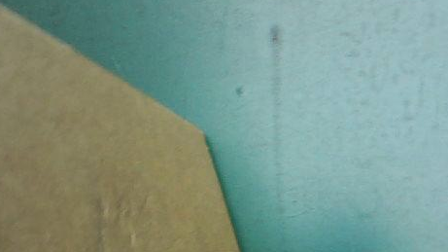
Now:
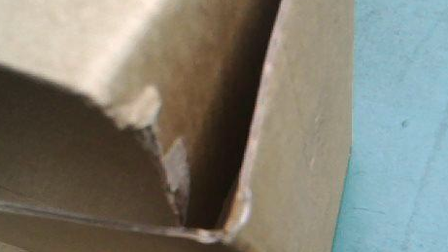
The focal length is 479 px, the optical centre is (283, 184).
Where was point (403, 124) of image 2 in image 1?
[239, 91]
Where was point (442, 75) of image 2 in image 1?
[258, 29]
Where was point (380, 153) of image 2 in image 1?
[228, 129]
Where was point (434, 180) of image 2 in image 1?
[286, 136]
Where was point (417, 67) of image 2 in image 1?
[232, 29]
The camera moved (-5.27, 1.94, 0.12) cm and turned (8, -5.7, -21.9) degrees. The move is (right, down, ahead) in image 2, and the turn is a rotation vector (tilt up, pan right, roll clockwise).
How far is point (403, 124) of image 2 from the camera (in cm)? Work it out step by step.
Same point in image 1: (239, 91)
Lens distortion: small
With the camera's turn undone = (239, 91) rotated by (-8, 5.7, 21.9) degrees = (311, 157)
Disparity in x = 311 − 403 = -92 px
Pixels from centre = 311 − 283 = 28 px
Depth = (focal length × move right − pixels from centre × move ahead) / disparity = (479 × (-5.27) − 28 × 0.12) / (-92) = (-2524.33 − 3.36) / (-92) = -2527.69 / (-92) = 27.5 cm
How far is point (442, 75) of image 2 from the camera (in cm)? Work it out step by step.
Same point in image 1: (258, 29)
Lens distortion: small
With the camera's turn undone = (258, 29) rotated by (-8, 5.7, 21.9) degrees = (350, 109)
Disparity in x = 350 − 442 = -92 px
Pixels from centre = 350 − 283 = 67 px
Depth = (focal length × move right − pixels from centre × move ahead) / disparity = (479 × (-5.27) − 67 × 0.12) / (-92) = (-2524.33 − 8.04) / (-92) = -2532.37 / (-92) = 27.5 cm
